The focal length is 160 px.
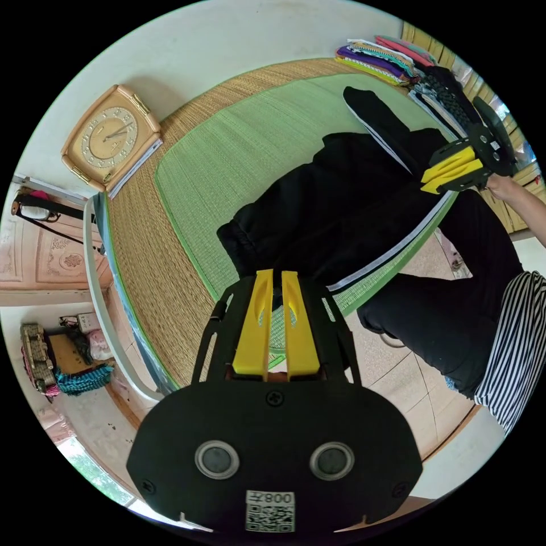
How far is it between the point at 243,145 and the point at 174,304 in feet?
1.281

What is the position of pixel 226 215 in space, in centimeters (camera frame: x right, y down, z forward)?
(-10.0, -12.4, 29.2)

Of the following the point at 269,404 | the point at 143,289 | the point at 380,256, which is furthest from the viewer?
the point at 143,289

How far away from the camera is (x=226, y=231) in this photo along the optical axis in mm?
274

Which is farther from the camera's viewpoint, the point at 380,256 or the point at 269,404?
the point at 380,256

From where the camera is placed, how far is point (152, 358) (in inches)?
11.94

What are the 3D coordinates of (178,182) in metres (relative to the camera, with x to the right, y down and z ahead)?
(-0.239, -0.234, 0.307)

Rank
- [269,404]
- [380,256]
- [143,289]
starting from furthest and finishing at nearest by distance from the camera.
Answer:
[143,289] > [380,256] > [269,404]

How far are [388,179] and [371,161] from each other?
52 mm

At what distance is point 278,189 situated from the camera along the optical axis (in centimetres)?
26.5

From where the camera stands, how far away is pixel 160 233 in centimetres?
30.9

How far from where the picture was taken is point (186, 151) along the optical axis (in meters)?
0.308

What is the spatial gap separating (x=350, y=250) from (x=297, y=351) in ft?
0.708

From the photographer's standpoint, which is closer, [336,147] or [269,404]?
[269,404]

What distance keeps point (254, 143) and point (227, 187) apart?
13.2 centimetres

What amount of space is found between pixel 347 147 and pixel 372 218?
173mm

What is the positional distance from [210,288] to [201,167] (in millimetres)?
287

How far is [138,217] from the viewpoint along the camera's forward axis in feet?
1.044

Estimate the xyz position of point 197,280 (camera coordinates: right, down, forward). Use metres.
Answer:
(-0.157, 0.005, 0.295)

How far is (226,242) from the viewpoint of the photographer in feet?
0.902

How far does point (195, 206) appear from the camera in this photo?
0.300 meters

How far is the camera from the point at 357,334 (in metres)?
0.775
